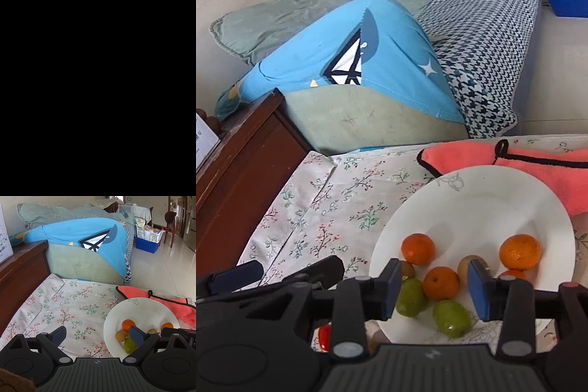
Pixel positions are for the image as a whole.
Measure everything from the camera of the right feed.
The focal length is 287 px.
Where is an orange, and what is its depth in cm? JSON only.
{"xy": [441, 283], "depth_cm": 23.2}
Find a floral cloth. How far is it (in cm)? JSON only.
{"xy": [336, 202], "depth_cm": 43.3}
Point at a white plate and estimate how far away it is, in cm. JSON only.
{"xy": [474, 197], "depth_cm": 29.5}
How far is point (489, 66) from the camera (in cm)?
55.3
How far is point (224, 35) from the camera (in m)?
0.537
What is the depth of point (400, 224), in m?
0.315
